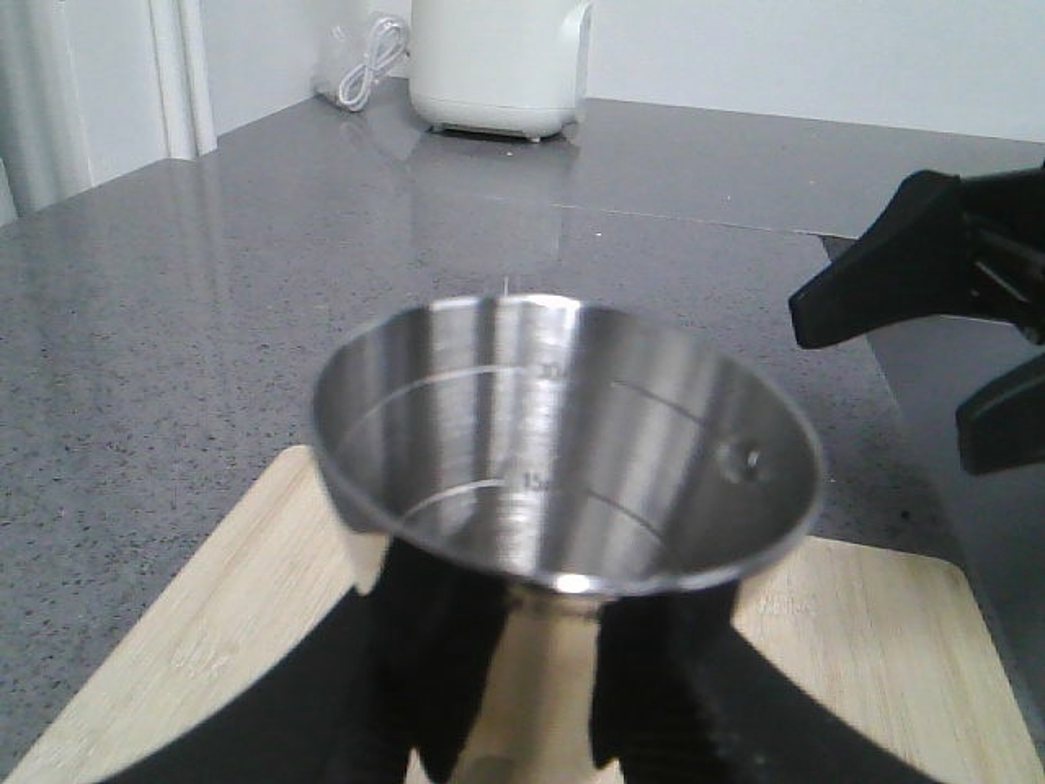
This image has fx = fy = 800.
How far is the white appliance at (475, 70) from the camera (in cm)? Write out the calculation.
Real span ≈ 20.6 cm
Opposite edges: (410, 70), (585, 70)
Apparent span = 585 - 410 = 175 px
Distance = focal length * real span / apparent span = 800 * 20.6 / 175 = 94.2 cm
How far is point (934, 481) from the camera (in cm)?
39.6
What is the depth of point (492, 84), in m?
0.921
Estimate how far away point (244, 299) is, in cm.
52.3
